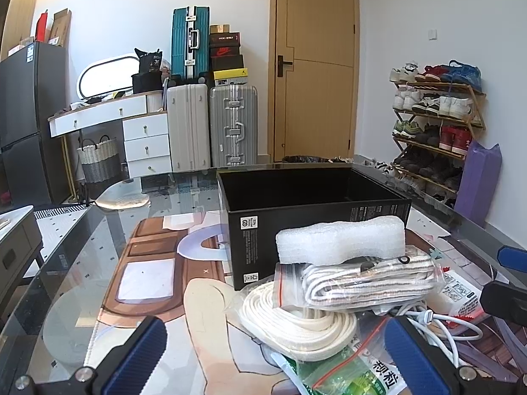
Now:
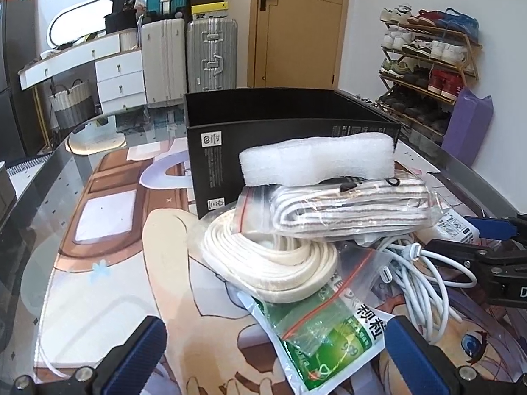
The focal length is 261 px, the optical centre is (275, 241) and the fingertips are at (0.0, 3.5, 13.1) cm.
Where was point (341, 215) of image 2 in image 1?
[361, 290]
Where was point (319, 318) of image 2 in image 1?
[341, 372]
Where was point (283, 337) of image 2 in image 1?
[311, 388]
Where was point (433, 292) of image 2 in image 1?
[443, 347]
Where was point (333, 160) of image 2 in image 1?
[355, 243]
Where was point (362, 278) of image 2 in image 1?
[377, 340]
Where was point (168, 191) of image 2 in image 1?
[204, 262]
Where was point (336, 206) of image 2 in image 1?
[357, 283]
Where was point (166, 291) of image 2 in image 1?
[208, 350]
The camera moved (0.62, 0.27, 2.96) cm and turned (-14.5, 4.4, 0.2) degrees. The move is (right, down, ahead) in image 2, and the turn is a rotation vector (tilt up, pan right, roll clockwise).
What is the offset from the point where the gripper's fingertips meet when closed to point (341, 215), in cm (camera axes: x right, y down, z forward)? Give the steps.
Match in image 1: (361, 290)
Lens distortion: small
With the camera's turn undone = (361, 290) rotated by (14.5, -4.4, -0.2) degrees = (338, 223)
Disparity in y = 223 - 215 = 8 px, too small to triangulate
Depth by eye ≈ 12.9 cm
Right of the camera = (x - centre x) × depth / focal length = (341 - 275) × 12.9 / 261 = 3.3 cm
Down from the camera = (y - centre y) × depth / focal length = (215 - 241) × 12.9 / 261 = -1.3 cm
From the fingertips = (right, down, depth) - fingertips = (3.3, -1.3, 12.9) - (0.0, 3.5, 13.1) = (3.3, -4.8, -0.2) cm
Between the fingers? no
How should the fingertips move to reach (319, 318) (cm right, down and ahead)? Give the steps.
Match in image 1: (341, 372)
Lens distortion: too large to triangulate
Depth by eye ≈ 11.9 cm
Right of the camera = (x - centre x) × depth / focal length = (319 - 275) × 11.9 / 261 = 2.0 cm
Down from the camera = (y - centre y) × depth / focal length = (318 - 241) × 11.9 / 261 = 3.5 cm
From the fingertips = (right, down, depth) - fingertips = (2.0, 3.5, 11.9) - (0.0, 3.5, 13.1) = (2.0, 0.0, -1.2) cm
Between the fingers? maybe
